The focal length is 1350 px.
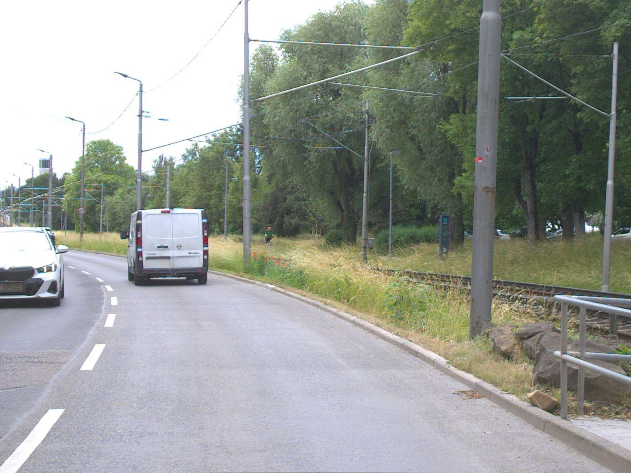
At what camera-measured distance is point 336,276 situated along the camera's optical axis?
87.4ft

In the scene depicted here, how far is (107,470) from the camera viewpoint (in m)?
8.45

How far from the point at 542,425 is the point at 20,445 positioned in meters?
3.74

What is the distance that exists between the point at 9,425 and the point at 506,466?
377cm

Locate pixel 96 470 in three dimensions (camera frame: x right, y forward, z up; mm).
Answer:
(-1352, 8327, -1432)

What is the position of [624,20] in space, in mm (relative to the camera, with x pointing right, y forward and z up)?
(10197, 44539, 7061)

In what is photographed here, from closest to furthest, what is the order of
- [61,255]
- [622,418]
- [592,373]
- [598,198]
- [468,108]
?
[592,373] < [622,418] < [61,255] < [598,198] < [468,108]

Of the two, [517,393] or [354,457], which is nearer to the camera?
[354,457]

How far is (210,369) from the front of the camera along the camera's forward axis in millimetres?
13895

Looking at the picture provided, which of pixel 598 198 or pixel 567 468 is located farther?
pixel 598 198

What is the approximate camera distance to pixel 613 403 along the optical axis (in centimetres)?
1055

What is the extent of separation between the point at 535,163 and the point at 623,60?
1139 cm

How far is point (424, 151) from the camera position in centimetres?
7527

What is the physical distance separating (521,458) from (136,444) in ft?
8.57

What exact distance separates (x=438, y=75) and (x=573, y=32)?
20.7 metres

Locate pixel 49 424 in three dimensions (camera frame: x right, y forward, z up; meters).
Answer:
(-1.98, 10.05, -1.39)

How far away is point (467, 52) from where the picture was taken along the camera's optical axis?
197ft

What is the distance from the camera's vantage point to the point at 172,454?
29.2 ft

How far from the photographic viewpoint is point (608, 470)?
27.5 feet

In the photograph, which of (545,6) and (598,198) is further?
(598,198)

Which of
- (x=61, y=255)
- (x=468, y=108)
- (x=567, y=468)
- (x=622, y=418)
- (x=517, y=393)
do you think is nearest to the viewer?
(x=567, y=468)

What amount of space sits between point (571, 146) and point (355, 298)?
34220 mm

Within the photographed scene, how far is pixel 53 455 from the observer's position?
8.82 metres
